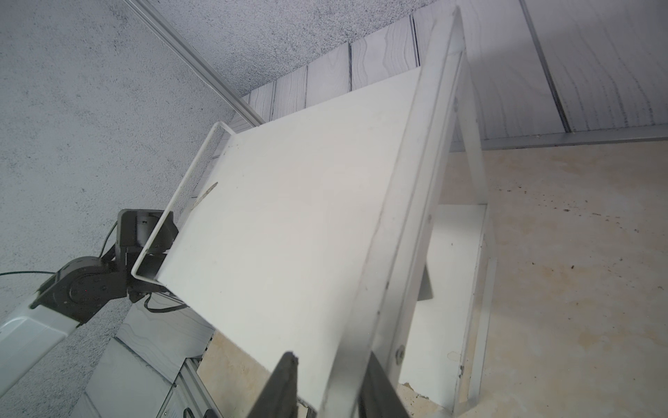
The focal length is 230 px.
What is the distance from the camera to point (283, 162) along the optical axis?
0.201m

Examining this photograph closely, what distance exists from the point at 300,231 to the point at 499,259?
1.182 feet

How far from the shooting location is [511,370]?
0.308 m

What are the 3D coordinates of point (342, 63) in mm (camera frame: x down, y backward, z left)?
(-295, -467, -27)

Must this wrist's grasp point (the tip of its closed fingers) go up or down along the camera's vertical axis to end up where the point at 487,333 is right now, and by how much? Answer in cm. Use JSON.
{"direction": "down", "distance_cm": 9.8}

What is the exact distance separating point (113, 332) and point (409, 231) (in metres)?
0.785

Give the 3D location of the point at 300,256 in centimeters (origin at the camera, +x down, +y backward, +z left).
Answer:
(1.9, -14.3, 1.8)

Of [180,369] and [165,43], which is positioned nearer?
[165,43]

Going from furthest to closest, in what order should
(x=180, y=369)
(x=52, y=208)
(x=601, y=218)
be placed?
1. (x=180, y=369)
2. (x=52, y=208)
3. (x=601, y=218)

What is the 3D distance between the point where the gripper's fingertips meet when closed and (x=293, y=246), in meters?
0.070

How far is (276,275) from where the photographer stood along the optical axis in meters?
0.149

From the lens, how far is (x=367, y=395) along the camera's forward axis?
7.1cm

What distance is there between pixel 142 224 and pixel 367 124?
312mm

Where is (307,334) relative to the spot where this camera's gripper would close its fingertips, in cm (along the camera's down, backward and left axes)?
(0.3, -2.4, 1.2)

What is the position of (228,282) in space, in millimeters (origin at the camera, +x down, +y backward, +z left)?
(42, -175, 75)

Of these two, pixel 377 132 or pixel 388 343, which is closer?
pixel 388 343

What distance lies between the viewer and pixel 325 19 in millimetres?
408

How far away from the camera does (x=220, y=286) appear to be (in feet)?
0.588

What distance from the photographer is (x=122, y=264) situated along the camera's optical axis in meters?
0.309

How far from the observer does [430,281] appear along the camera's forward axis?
0.844ft

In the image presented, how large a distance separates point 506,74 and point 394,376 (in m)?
0.458

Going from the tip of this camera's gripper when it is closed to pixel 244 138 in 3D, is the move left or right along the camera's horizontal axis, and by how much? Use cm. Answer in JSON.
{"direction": "left", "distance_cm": 10.4}

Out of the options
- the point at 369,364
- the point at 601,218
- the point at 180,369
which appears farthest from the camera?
the point at 180,369

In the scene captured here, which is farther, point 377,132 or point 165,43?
point 165,43

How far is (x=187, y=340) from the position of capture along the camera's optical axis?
2.303 feet

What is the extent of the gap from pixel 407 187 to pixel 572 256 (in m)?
0.376

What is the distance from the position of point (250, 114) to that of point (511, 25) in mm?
649
